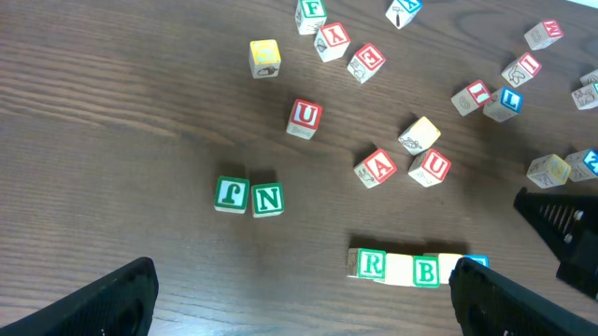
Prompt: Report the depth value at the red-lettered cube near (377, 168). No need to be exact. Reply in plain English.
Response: The red-lettered cube near (377, 168) is at a depth of 33 centimeters.

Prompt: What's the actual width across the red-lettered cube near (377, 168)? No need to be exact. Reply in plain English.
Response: Side to side, the width of the red-lettered cube near (377, 168) is about 4 centimeters.

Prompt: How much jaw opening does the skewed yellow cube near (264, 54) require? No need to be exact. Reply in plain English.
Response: The span of the skewed yellow cube near (264, 54) from edge to edge is 3 centimeters.

